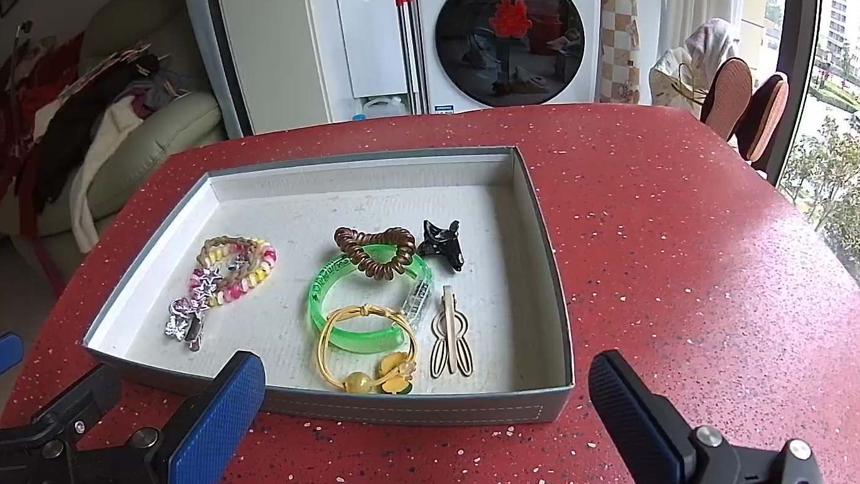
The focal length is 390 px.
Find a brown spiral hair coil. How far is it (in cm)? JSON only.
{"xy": [350, 239], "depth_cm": 23.9}
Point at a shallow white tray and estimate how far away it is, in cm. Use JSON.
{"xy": [510, 296], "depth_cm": 22.5}
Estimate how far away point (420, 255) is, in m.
0.253
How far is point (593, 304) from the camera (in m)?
0.217
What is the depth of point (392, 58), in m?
1.207
